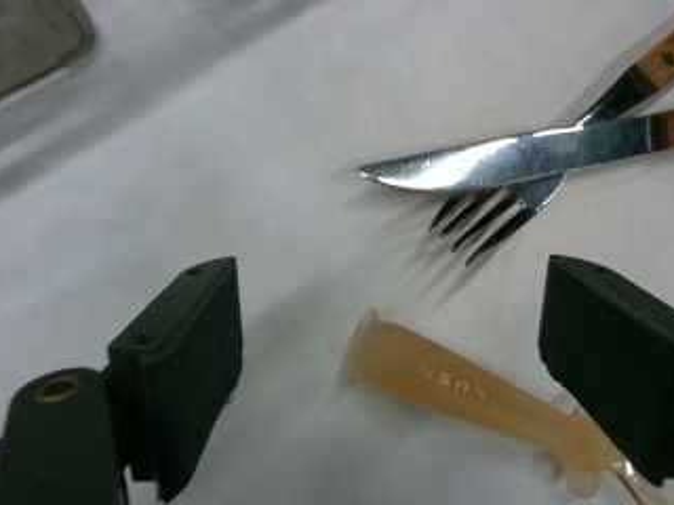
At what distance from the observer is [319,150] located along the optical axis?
145mm

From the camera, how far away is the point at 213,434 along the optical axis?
12.3 centimetres

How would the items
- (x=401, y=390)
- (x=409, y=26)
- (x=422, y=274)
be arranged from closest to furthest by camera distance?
(x=401, y=390), (x=422, y=274), (x=409, y=26)

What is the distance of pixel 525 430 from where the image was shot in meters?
0.12

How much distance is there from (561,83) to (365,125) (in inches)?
3.01

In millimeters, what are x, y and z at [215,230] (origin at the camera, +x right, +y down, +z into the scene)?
(-35, -6, 135)

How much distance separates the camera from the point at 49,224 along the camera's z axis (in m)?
0.13

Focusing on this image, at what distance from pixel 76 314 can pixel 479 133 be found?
0.13 m

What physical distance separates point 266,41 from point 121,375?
0.12 m

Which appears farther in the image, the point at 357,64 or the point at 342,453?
the point at 357,64

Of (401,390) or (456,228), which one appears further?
(456,228)

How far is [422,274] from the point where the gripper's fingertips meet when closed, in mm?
30

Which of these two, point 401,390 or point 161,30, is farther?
point 161,30

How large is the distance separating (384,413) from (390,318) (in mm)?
27

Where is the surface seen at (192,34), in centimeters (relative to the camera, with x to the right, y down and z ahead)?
(-4.6, -7.0, 14.9)

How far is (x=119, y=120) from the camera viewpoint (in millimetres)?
139

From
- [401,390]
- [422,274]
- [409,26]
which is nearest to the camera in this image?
[401,390]

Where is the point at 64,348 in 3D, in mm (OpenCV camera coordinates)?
(-72, 25, 123)

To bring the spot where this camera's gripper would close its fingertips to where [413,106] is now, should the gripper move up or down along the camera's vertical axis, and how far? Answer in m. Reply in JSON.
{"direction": "up", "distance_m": 0.057}

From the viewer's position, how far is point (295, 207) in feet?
0.46

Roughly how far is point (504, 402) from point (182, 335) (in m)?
0.09

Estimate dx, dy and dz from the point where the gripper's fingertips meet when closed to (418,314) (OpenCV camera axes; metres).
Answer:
(0.010, 0.011, 0.024)

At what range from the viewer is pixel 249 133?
143 mm

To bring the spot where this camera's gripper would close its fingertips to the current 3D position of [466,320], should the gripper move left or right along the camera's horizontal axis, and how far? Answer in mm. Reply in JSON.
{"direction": "right", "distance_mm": 25}

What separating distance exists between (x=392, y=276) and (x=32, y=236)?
0.10 meters

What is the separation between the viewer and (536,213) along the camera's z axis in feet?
0.49

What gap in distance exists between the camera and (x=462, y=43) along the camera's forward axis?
0.529 feet
